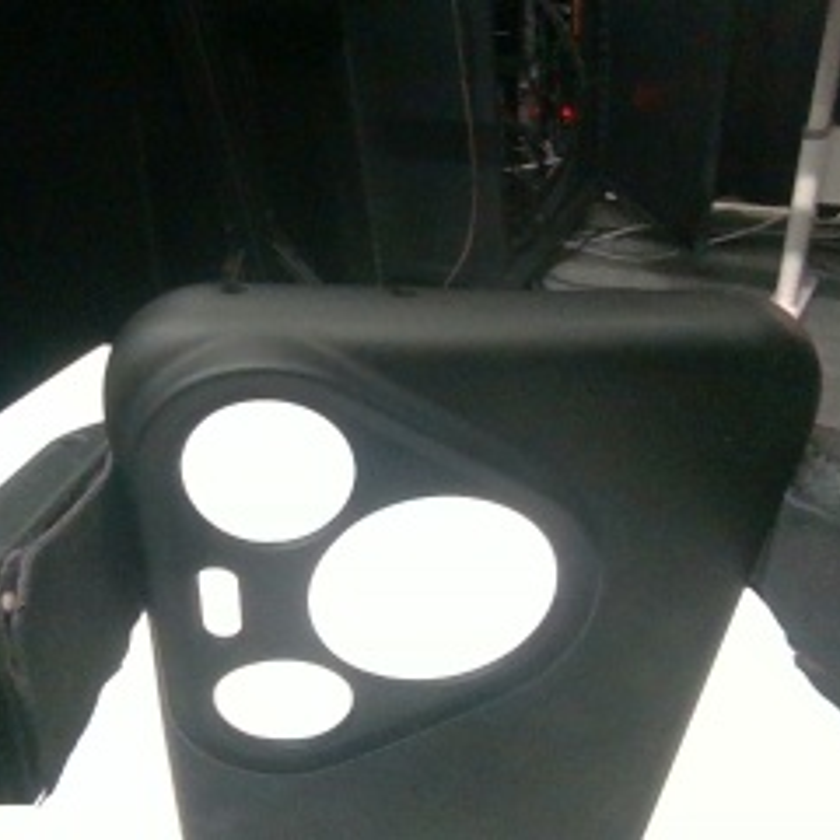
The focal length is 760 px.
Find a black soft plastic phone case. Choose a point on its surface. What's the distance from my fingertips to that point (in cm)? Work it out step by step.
Where the fingertips would meet: pixel (433, 462), depth ≈ 11.2 cm
Black soft plastic phone case: pixel (603, 411), depth ≈ 7.8 cm
Forward = object depth - fingertip depth = 7.8 - 11.2 = -3.4 cm
Right of the fingertips ≈ 1.5 cm
Down from the fingertips ≈ -0.7 cm
Distance = sqrt(forward^2 + right^2 + down^2) = sqrt((-3.4)^2 + 1.5^2 + (-0.7)^2) = 3.8 cm
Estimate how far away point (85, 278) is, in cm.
135.2
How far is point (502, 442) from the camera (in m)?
0.079
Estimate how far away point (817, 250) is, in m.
1.820
